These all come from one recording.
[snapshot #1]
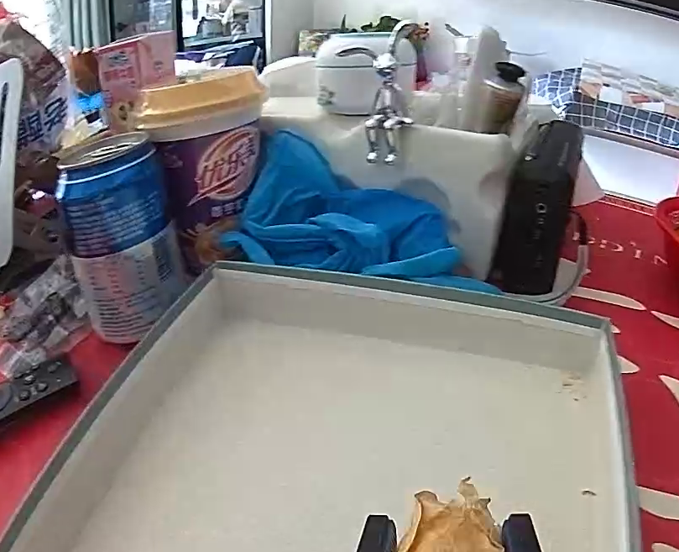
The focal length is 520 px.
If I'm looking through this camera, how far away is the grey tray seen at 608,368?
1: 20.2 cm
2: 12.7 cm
1: 20.2 cm
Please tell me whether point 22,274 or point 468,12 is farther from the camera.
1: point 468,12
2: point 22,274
1: point 468,12
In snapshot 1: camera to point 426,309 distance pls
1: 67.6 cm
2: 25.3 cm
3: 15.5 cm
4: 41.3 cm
2: 25.3 cm
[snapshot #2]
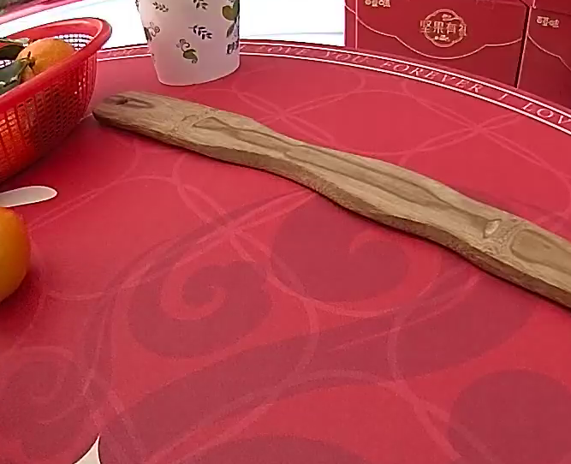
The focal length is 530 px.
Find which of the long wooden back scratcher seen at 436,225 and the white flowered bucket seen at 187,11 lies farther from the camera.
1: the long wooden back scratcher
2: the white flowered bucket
2: the white flowered bucket
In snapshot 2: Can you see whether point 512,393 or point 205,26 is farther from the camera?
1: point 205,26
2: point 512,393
1: point 205,26
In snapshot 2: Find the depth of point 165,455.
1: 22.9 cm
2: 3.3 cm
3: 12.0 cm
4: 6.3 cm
3: 12.0 cm
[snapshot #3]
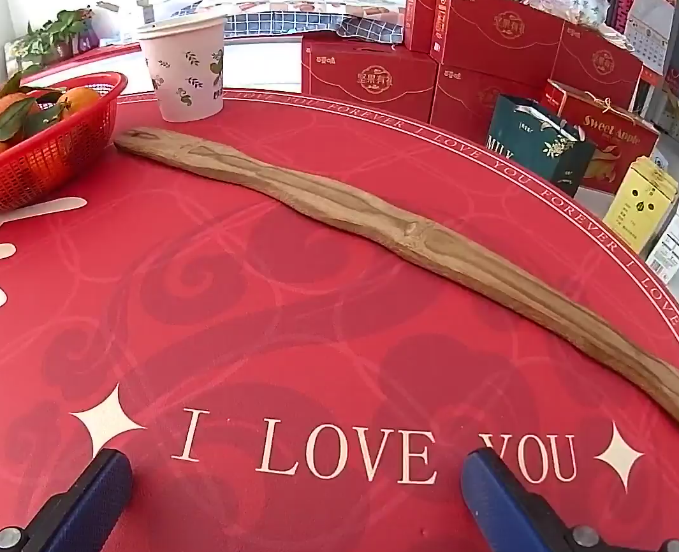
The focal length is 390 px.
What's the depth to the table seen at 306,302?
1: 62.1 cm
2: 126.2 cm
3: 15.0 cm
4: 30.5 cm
3: 15.0 cm
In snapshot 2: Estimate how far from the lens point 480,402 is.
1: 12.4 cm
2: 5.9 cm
1: 12.4 cm
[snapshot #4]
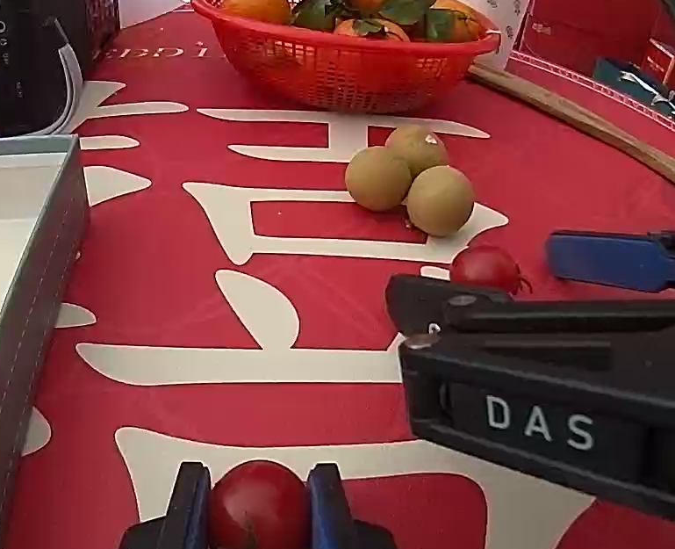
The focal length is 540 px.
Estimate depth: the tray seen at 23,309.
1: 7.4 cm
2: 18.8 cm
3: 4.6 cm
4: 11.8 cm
4: 11.8 cm
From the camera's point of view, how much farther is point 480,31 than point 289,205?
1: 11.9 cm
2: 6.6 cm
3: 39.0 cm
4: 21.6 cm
2: 6.6 cm
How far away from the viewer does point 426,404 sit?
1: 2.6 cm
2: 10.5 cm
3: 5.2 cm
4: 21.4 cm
2: 10.5 cm
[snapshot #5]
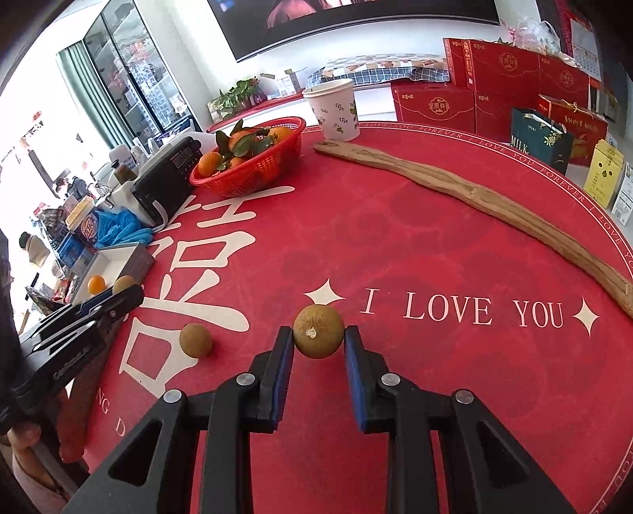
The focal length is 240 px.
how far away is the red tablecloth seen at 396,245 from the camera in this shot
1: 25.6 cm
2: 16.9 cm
2: 16.9 cm
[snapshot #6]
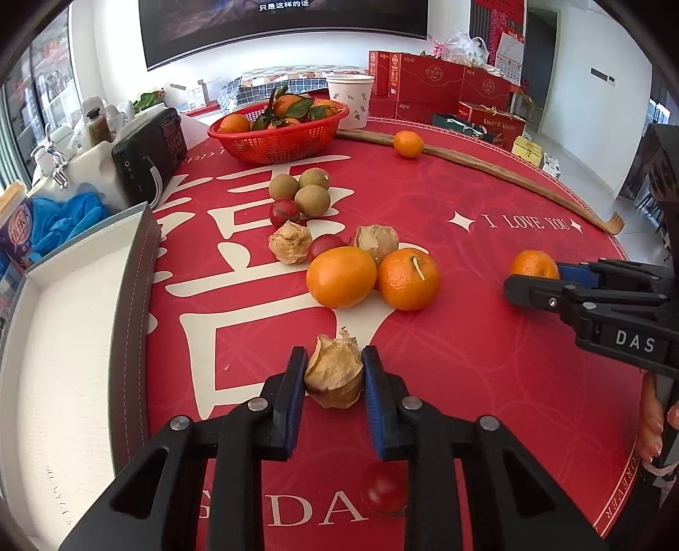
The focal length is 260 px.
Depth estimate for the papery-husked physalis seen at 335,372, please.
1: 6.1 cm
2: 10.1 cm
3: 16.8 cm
2: 10.1 cm
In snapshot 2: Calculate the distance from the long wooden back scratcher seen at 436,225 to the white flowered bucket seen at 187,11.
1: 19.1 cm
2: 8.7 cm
1: 19.1 cm
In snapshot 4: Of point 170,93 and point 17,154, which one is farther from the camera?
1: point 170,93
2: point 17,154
1: point 170,93
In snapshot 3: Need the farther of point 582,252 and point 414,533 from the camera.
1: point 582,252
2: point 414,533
1: point 582,252
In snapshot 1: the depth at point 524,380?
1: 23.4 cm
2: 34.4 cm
1: 23.4 cm
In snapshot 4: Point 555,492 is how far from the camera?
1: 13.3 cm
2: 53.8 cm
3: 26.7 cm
1: 13.3 cm
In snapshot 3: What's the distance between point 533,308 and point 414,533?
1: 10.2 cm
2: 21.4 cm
1: 10.2 cm
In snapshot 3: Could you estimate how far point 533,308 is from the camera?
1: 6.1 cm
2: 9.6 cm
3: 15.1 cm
3: 15.1 cm
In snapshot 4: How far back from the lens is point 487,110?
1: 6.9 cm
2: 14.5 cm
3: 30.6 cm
3: 30.6 cm
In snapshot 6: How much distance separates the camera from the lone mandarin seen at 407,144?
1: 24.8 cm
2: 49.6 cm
1: 24.8 cm
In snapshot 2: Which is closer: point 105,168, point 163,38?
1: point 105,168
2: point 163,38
1: point 105,168
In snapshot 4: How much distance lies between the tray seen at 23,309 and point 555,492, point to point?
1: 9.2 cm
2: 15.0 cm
2: 15.0 cm
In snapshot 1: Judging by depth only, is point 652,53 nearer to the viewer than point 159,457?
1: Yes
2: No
2: No
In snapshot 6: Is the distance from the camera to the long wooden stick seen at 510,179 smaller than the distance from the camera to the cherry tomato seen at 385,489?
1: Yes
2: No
2: No
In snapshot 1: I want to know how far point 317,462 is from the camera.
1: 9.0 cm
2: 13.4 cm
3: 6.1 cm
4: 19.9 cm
4: 19.9 cm
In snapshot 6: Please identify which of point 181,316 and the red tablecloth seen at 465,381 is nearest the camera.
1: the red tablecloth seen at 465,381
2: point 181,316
1: the red tablecloth seen at 465,381
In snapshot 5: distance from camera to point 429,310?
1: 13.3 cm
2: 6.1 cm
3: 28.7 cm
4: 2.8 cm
1: 13.3 cm
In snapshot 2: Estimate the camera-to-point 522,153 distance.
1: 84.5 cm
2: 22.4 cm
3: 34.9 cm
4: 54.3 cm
2: 22.4 cm
